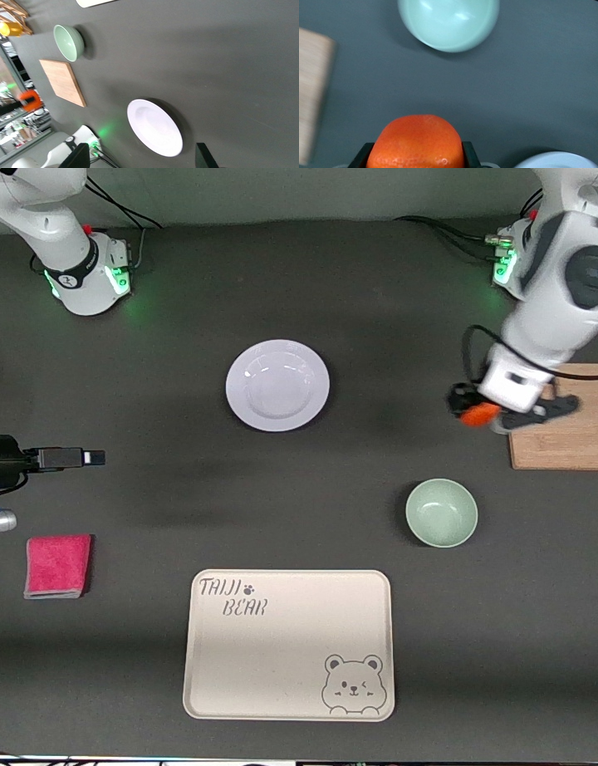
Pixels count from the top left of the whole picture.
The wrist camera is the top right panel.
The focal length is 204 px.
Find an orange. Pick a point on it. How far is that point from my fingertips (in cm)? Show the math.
Where the fingertips would meet: pixel (418, 159), depth ≈ 16.4 cm
Orange: pixel (415, 156), depth ≈ 11.7 cm
Ahead = object depth - fingertip depth = 11.7 - 16.4 = -4.7 cm
Right of the fingertips ≈ 0.1 cm
Down from the fingertips ≈ -2.0 cm
Total distance = sqrt(ahead^2 + right^2 + down^2) = sqrt((-4.7)^2 + 0.1^2 + (-2.0)^2) = 5.1 cm
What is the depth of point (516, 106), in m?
0.387
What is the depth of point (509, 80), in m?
0.375
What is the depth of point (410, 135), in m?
0.127
